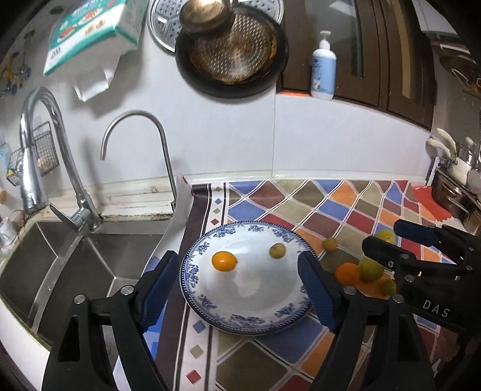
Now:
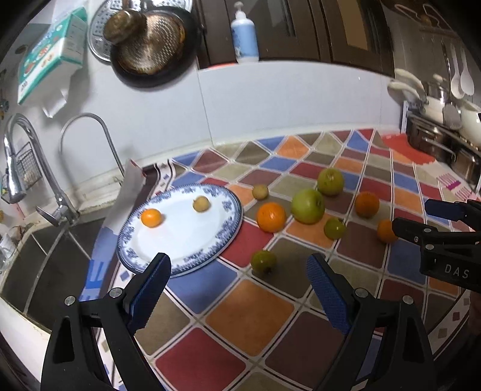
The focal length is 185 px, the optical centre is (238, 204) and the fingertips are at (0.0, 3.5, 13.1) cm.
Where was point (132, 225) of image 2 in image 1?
[194, 263]
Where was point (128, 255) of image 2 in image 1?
[202, 304]
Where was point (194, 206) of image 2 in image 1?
[271, 252]
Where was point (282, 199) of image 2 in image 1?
[349, 254]
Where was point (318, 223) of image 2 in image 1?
[376, 281]
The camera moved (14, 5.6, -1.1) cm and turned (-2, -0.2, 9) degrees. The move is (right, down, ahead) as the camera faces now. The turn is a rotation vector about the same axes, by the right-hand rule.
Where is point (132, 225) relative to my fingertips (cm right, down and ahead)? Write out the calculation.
Same point in image 1: (194, 263)
Lens distortion: too large to triangulate
Depth ≈ 29.8 cm
Right of the camera ≈ -19.5 cm
Down from the camera ≈ 3.9 cm
Offset = (right, down, depth) - fingertips = (-19.5, 3.9, 29.8) - (0.0, 3.5, 13.1) = (-19.5, 0.4, 16.7) cm
Between the fingers? no
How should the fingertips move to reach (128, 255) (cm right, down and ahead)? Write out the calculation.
Same point in image 1: (202, 304)
Lens distortion: too large to triangulate
Depth ≈ 23.6 cm
Right of the camera ≈ -16.6 cm
Down from the camera ≈ 7.7 cm
Offset = (right, down, depth) - fingertips = (-16.6, 7.7, 23.6) - (0.0, 3.5, 13.1) = (-16.6, 4.2, 10.5) cm
Between the fingers? no
